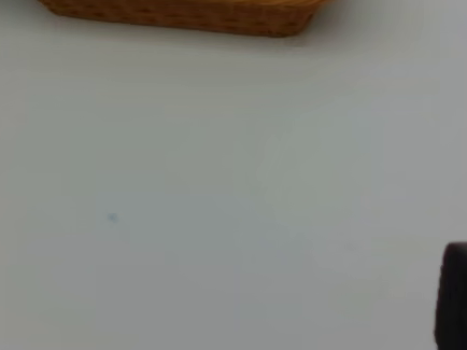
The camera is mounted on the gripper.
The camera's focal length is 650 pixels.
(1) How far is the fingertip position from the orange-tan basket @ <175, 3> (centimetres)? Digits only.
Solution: 42.1
